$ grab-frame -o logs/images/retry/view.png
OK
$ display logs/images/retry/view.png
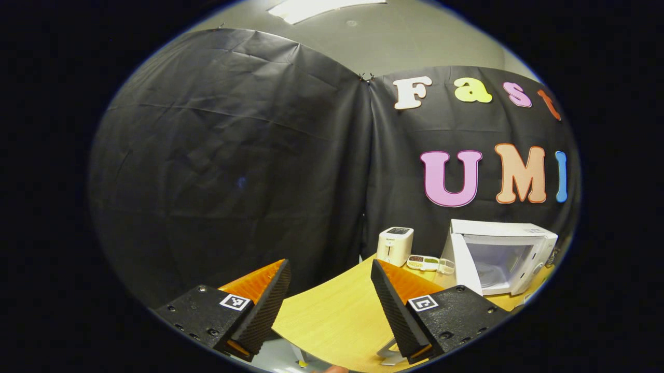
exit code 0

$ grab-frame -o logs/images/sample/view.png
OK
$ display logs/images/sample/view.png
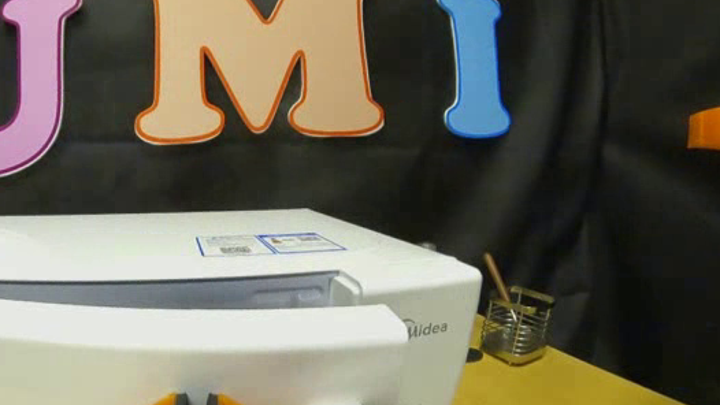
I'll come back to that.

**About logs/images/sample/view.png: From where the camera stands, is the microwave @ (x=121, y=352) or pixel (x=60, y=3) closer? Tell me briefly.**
the microwave @ (x=121, y=352)

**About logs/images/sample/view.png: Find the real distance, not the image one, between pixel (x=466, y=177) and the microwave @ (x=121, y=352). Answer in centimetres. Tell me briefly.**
The distance is about 63.7 cm.

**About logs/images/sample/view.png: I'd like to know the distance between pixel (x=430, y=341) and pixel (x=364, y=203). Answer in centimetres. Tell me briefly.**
About 42.2 cm.

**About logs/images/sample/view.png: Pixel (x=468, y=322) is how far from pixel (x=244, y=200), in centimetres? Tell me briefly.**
~39.3 cm

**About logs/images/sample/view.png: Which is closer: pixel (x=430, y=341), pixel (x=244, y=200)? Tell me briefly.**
Pixel (x=430, y=341) is nearer.

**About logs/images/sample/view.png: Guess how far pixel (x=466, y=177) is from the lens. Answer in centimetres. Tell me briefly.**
It's about 69.3 cm away.

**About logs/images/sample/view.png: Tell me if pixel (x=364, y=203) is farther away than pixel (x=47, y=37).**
Yes.

